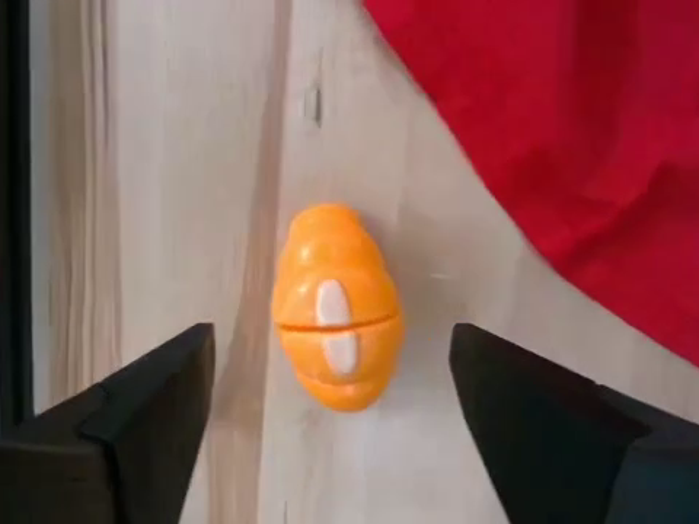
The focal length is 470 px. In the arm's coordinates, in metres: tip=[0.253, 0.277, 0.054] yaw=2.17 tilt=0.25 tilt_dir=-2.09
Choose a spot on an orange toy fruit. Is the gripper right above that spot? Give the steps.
Orange toy fruit: pixel (334, 304)
Going straight down, the gripper lands at: (346, 317)
Offset right in the image ≈ -0.004 m
Offset up in the image ≈ 0.004 m
Image right, in the arm's axes = (cos(yaw), sin(yaw)) = (cos(2.17), sin(2.17)) = (-0.564, 0.826)
Image up, in the arm's axes = (-sin(yaw), cos(yaw)) = (-0.826, -0.564)
Move = offset right × image right + offset up × image up = -0.004 × (-0.564, 0.826) + 0.004 × (-0.826, -0.564) = (-0.001, -0.006) m
Goal = tip + move = (0.253, 0.277) + (-0.001, -0.006) = (0.252, 0.271) m
Distance to move = √((-0.001)² + (-0.006)²) = 0.006 m
Lined up (within 0.02 m)? 0.006 < 0.02, so yes
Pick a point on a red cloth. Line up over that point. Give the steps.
Red cloth: pixel (596, 93)
Going straight down, the gripper lands at: (346, 317)
Offset right in the image ≈ 0.080 m
Offset up in the image ≈ 0.069 m
Image right, in the arm's axes = (cos(yaw), sin(yaw)) = (cos(2.17), sin(2.17)) = (-0.564, 0.826)
Image up, in the arm's axes = (-sin(yaw), cos(yaw)) = (-0.826, -0.564)
Move = offset right × image right + offset up × image up = 0.080 × (-0.564, 0.826) + 0.069 × (-0.826, -0.564) = (-0.102, 0.027) m
Goal = tip + move = (0.253, 0.277) + (-0.102, 0.027) = (0.151, 0.304) m
Distance to move = √((-0.102)² + 0.027²) = 0.106 m
Lined up already (within 0.02 m)? 0.106 ≥ 0.02, so no
